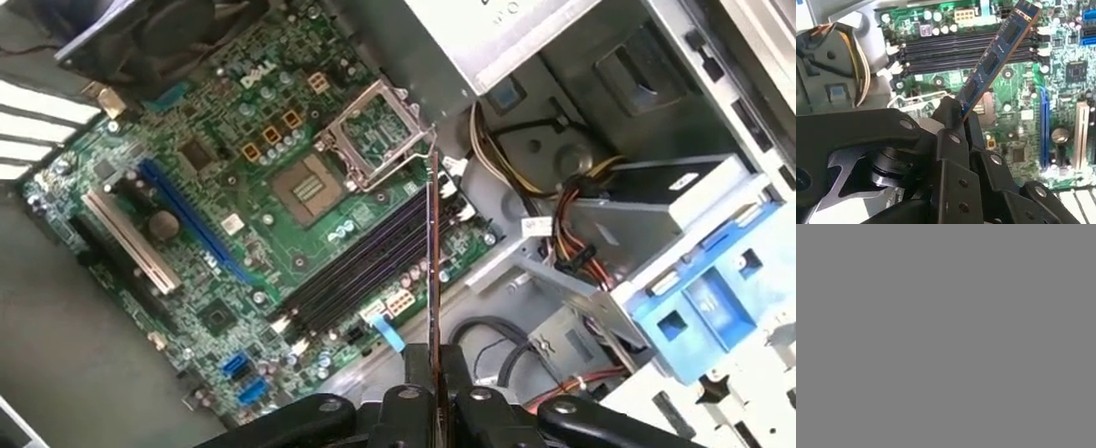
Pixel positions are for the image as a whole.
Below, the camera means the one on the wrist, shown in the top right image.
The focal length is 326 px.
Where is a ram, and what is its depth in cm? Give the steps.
Pixel: (999, 62)
Opposite edges: (961, 102), (1031, 4)
Apparent span = √((1031 - 961)² + (102 - 4)²) = 120 px
True span ≈ 5.2 cm
Distance = focal length · true span / apparent span = 326 · 5.2 / 120 = 14.1 cm
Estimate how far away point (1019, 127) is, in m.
0.38
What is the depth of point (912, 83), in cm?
35.8
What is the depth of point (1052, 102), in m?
0.36
